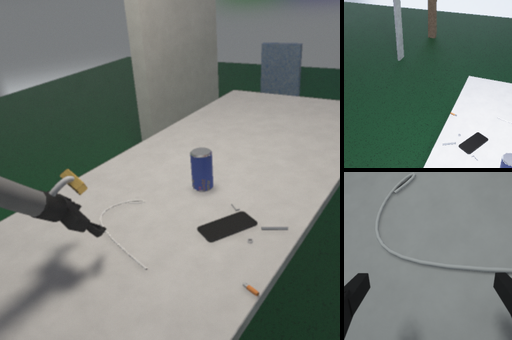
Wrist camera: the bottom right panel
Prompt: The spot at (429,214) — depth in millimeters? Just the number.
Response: 261

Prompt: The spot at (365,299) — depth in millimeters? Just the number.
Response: 233

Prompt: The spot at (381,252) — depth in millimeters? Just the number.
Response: 258

